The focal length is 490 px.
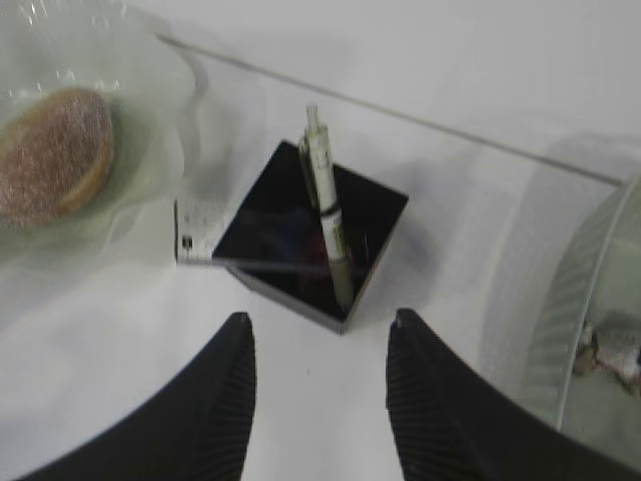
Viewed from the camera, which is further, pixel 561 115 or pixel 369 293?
pixel 561 115

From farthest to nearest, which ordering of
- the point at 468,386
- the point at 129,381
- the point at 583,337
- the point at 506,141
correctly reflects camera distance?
the point at 506,141, the point at 129,381, the point at 583,337, the point at 468,386

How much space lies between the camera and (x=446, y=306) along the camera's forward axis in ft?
1.068

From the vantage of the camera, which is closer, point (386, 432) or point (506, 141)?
point (386, 432)

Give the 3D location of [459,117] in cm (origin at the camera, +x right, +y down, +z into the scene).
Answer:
(10.3, -7.8, 37.2)

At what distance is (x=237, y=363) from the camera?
9.7cm

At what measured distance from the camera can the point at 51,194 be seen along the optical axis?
312mm

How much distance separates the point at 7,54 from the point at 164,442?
39.4 centimetres

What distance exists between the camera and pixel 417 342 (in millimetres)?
98

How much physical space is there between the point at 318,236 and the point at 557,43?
28.3 cm

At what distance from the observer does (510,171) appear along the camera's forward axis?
0.356 meters

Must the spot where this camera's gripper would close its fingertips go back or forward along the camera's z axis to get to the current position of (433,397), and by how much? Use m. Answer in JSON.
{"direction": "back", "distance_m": 0.039}

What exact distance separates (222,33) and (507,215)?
0.267 meters

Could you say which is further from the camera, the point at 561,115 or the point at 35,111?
the point at 561,115

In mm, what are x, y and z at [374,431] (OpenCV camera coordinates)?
(32, 129, 304)

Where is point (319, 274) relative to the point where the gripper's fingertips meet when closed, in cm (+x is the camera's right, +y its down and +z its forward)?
(0.0, -0.1, 10.9)

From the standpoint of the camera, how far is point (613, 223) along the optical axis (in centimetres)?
24.5

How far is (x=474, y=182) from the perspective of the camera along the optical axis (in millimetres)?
354

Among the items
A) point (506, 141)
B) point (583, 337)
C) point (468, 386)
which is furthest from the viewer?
point (506, 141)

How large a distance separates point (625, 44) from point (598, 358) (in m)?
0.250

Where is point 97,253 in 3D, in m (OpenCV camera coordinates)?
(-0.134, 0.019, 0.294)

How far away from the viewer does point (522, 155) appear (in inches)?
14.17

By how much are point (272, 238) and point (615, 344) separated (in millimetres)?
213

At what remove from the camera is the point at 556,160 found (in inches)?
14.07

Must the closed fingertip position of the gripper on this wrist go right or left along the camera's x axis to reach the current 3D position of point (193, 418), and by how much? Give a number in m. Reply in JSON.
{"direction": "left", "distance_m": 0.018}

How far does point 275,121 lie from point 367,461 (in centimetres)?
24.3

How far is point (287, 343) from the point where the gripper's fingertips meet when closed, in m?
0.210
